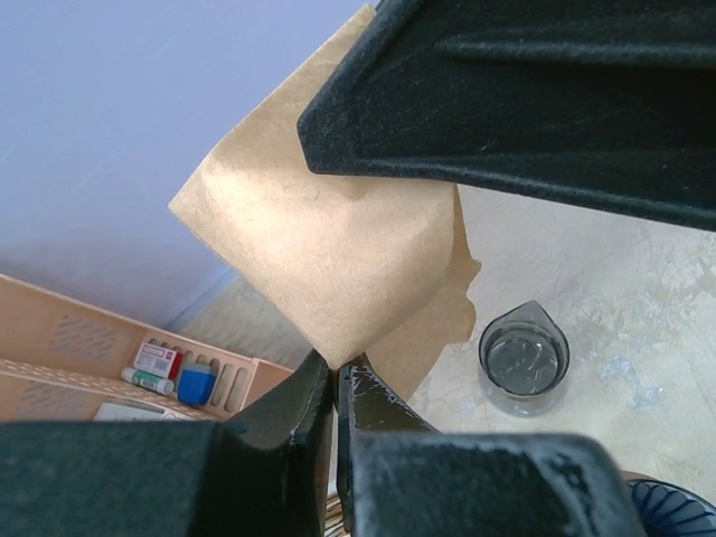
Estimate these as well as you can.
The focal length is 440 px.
is the spot at (515,406) more distant from the lens than the spot at (307,273)
Answer yes or no.

yes

How far is the spot at (47,272) from me, looking through this camera? Answer in cm.

49.7

Tell me whether the spot at (270,87) is closer to the camera than the spot at (391,34). Answer yes or no.

no

For this photo, is the spot at (3,223) or the spot at (363,350) closer to the camera?

spot at (363,350)

